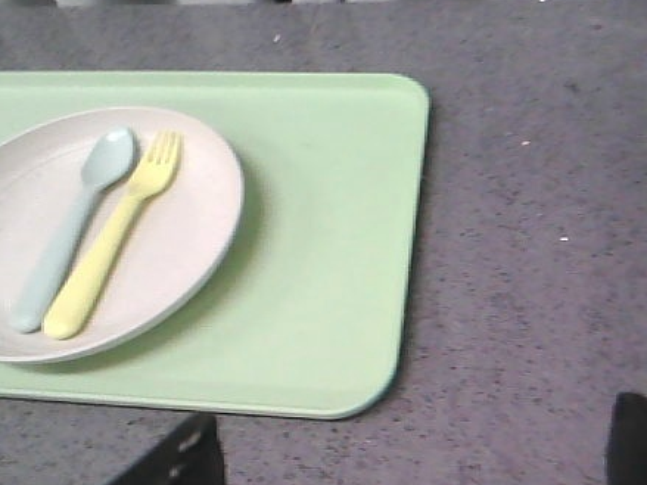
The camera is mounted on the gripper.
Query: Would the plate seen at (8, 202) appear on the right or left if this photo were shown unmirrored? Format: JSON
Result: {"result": "left"}
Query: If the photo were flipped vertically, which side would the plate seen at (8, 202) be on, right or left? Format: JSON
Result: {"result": "left"}
